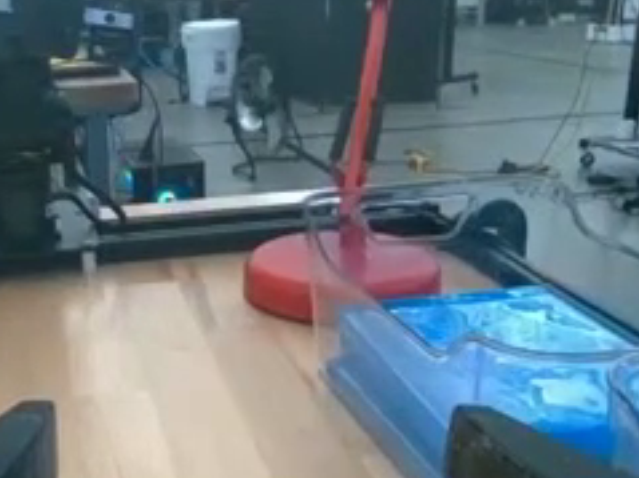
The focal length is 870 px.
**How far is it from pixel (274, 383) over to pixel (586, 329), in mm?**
179

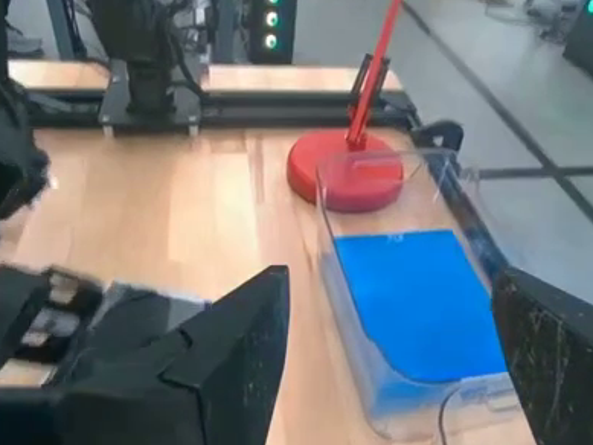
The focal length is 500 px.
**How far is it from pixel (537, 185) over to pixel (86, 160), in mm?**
2016

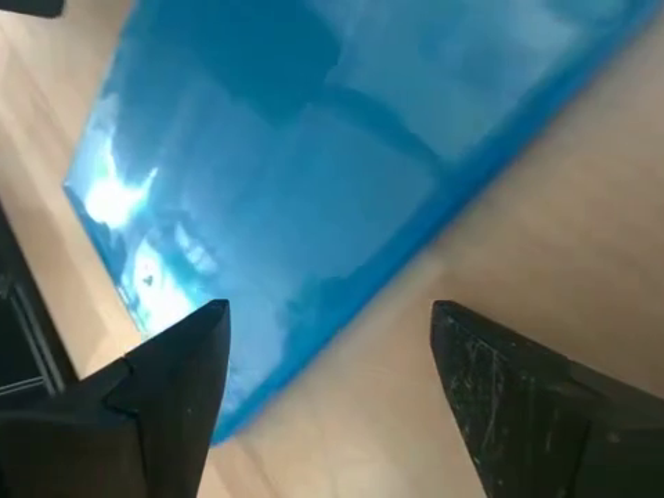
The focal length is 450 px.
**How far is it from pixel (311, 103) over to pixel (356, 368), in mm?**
75

